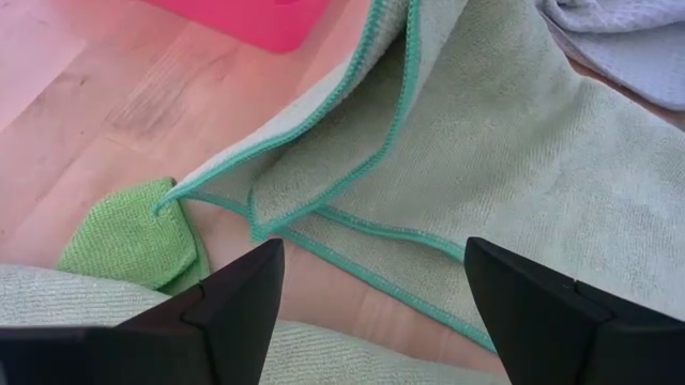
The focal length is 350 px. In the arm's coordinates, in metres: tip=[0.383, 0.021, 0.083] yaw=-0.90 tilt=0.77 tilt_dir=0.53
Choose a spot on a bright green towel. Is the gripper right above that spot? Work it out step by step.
Bright green towel: at (136, 246)
Spot straight below the gripper: (342, 294)
Error right in the picture: about -0.105 m
Error up in the picture: about 0.018 m
Picture right, in the arm's axes = (cos(yaw), sin(yaw)) = (cos(-0.90), sin(-0.90)) = (0.622, -0.783)
Picture up, in the arm's axes = (-sin(yaw), cos(yaw)) = (0.783, 0.622)
Move = error right * picture right + error up * picture up = -0.105 * (0.622, -0.783) + 0.018 * (0.783, 0.622) = (-0.051, 0.093) m
New position = tip + move = (0.383, 0.021) + (-0.051, 0.093) = (0.332, 0.114) m
Length of the move = sqrt((-0.051)^2 + 0.093^2) = 0.106 m
Lined up (within 0.02 m)? 0.106 >= 0.02, so no
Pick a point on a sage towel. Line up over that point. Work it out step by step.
Sage towel: at (478, 144)
Spot straight below the gripper: (342, 294)
Error right in the picture: about 0.091 m
Error up in the picture: about 0.097 m
Picture right, in the arm's axes = (cos(yaw), sin(yaw)) = (cos(-0.90), sin(-0.90)) = (0.622, -0.783)
Picture up, in the arm's axes = (-sin(yaw), cos(yaw)) = (0.783, 0.622)
Move = error right * picture right + error up * picture up = 0.091 * (0.622, -0.783) + 0.097 * (0.783, 0.622) = (0.133, -0.011) m
New position = tip + move = (0.383, 0.021) + (0.133, -0.011) = (0.516, 0.010) m
Length of the move = sqrt(0.133^2 + (-0.011)^2) = 0.133 m
Lined up before moving (within 0.02 m)? 0.133 >= 0.02, so no
